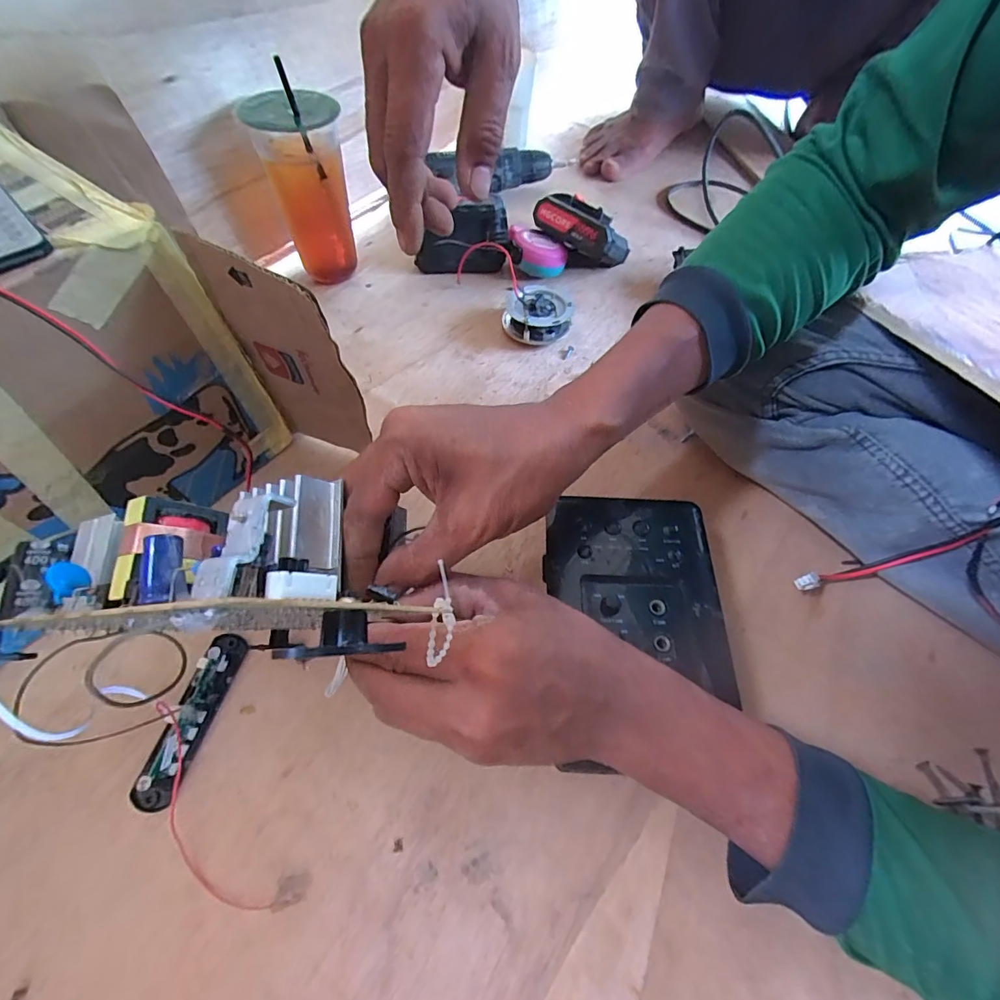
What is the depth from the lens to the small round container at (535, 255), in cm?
54.3
